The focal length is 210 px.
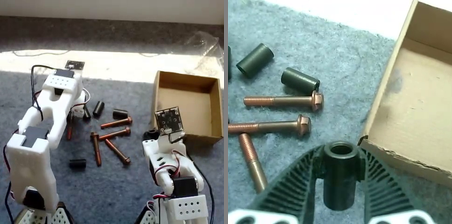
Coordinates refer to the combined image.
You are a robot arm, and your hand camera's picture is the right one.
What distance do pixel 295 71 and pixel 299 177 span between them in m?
0.13

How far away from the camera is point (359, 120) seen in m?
0.20

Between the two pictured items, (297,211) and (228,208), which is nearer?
(297,211)

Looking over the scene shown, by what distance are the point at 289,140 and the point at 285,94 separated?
0.160ft

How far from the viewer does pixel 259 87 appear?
21.5 centimetres

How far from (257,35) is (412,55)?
0.570 ft

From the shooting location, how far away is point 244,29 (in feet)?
0.80

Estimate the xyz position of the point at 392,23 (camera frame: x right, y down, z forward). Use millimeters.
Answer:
(64, -108, 254)

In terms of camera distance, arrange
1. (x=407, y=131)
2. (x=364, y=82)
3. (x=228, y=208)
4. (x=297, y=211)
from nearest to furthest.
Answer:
(x=297, y=211), (x=228, y=208), (x=407, y=131), (x=364, y=82)

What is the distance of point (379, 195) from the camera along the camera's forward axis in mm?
85

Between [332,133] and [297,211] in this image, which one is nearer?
[297,211]

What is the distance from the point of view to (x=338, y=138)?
0.20 m

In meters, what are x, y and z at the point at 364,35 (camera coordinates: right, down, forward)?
(0.028, -0.090, 0.246)

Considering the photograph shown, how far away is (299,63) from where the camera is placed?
0.747ft

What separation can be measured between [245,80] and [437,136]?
0.20 meters

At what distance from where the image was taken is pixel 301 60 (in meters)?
0.23

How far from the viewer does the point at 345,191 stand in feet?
0.37

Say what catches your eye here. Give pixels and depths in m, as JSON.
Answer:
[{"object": "cardboard box", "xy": [416, 161], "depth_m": 0.141}, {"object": "black sleeve", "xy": [339, 175], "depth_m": 0.108}]
